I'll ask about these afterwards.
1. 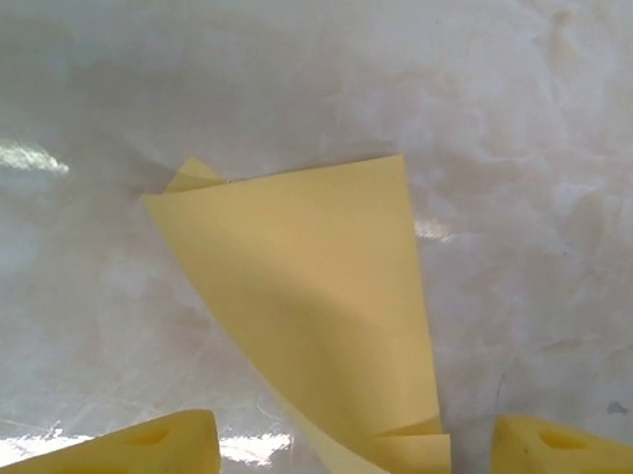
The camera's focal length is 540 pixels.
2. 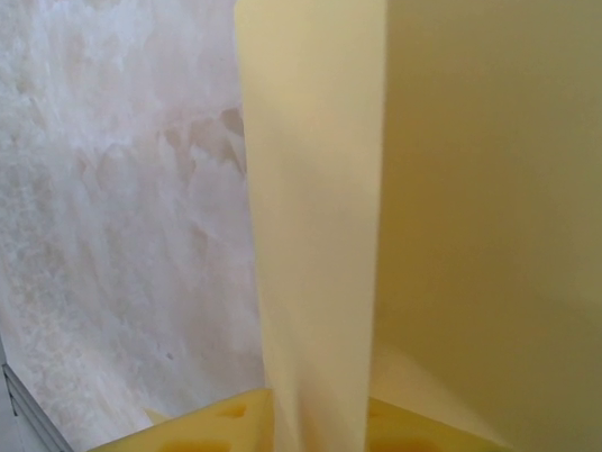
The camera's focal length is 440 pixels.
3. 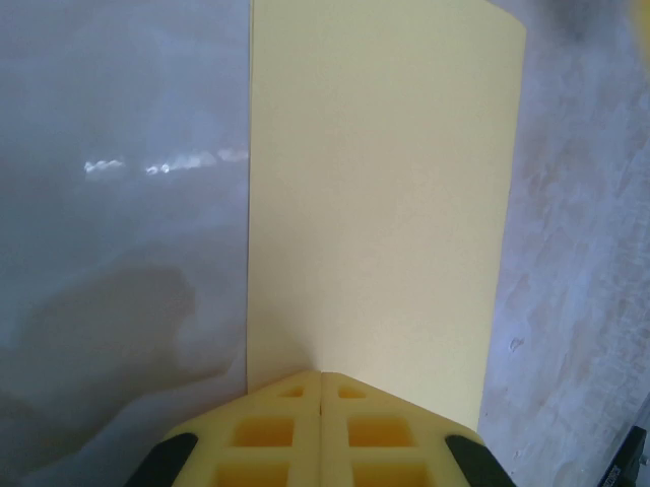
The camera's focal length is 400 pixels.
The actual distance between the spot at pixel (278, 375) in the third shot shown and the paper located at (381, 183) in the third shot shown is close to 2.0 inches.
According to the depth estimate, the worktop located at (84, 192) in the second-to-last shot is 9.0 inches from the camera.
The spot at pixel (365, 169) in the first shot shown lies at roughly 6.9 inches from the camera.
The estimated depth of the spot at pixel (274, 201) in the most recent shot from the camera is 3.0 inches.
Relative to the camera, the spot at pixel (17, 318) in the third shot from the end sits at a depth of 5.9 inches.
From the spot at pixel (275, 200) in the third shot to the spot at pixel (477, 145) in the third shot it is 2.9 inches.
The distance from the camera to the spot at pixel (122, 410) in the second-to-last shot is 10.2 inches.
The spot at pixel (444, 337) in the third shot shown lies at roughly 5.1 inches from the camera.
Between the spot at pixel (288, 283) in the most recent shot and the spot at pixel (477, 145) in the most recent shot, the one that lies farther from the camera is the spot at pixel (477, 145) in the most recent shot.
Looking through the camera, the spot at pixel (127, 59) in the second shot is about 6.7 inches away.
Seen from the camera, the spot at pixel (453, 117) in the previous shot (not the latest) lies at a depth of 3.4 inches.
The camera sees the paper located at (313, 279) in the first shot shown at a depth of 6.9 inches.
